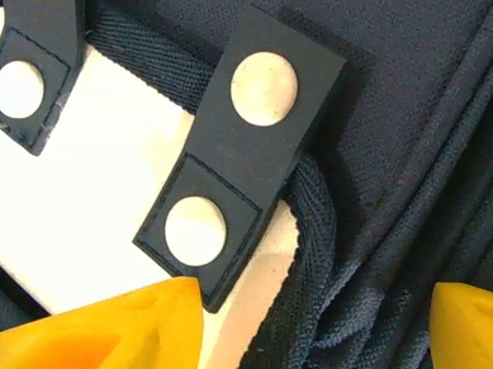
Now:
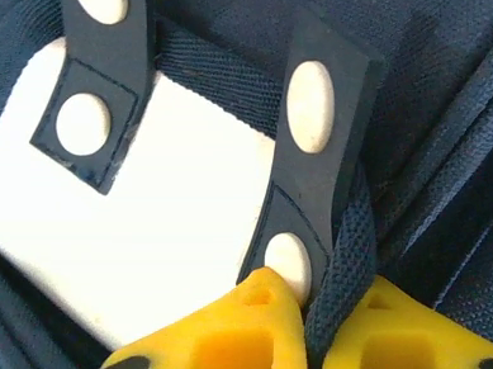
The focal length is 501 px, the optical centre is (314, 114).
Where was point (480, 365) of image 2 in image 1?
on the gripper
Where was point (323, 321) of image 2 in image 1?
on the gripper
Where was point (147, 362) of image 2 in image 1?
on the gripper
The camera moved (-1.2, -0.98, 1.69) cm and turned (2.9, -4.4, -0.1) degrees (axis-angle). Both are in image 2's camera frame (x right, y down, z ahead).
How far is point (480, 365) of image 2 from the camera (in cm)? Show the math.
In image 1: it moves with the camera, so can't triangulate
Depth ≈ 6.2 cm
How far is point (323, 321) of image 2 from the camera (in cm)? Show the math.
In image 1: it moves with the camera, so can't triangulate
Depth ≈ 7.0 cm
